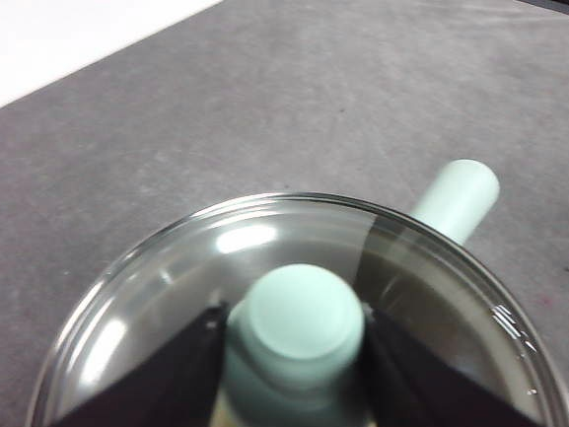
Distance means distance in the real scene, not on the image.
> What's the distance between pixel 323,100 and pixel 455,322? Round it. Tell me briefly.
Close to 35 cm.
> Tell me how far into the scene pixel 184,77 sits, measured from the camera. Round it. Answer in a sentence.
That's 51 cm.
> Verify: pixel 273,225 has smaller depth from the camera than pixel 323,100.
yes
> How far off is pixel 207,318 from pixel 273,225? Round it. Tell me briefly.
9 cm
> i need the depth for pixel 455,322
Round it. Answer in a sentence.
The camera is 17 cm from pixel 455,322.
